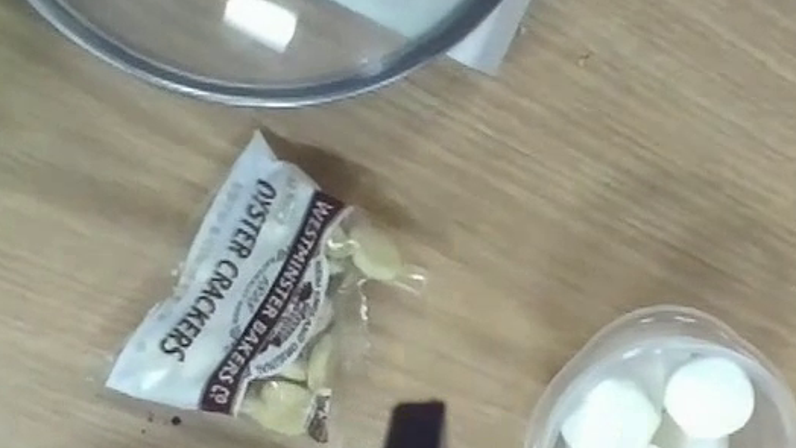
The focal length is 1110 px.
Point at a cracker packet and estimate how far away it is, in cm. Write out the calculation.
Pixel: (242, 347)
Edges: (213, 413), (341, 201)
Size in pixels = √((341 − 213)² + (413 − 201)²) = 248 px
True size ≈ 8.4 cm
Distance from the camera = focal length × true size ÷ size in pixels = 1110 × 8.4 ÷ 248 = 37.6 cm
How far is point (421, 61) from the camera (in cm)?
31.5
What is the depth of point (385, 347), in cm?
40.4
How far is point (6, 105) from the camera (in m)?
0.368
